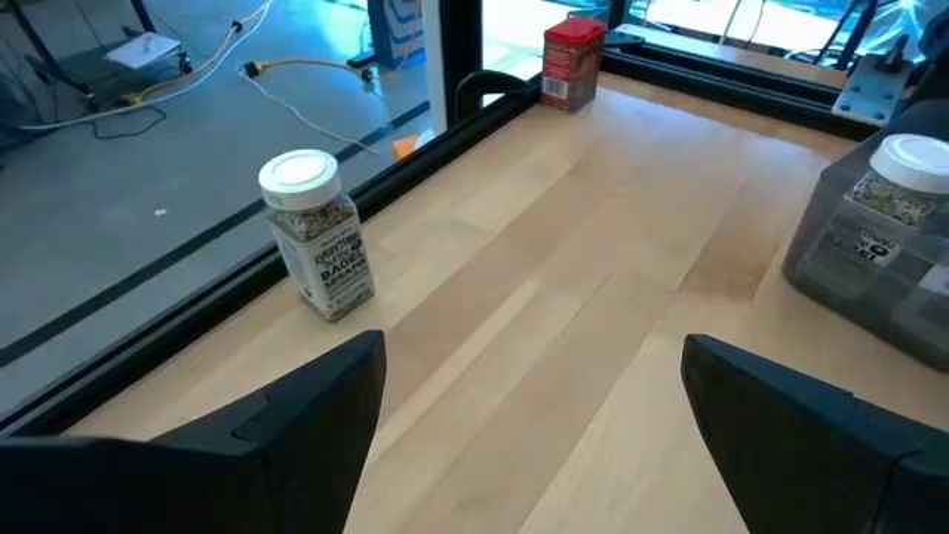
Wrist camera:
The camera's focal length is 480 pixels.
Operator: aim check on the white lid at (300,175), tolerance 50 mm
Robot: no
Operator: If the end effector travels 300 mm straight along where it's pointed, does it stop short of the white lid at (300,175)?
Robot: no
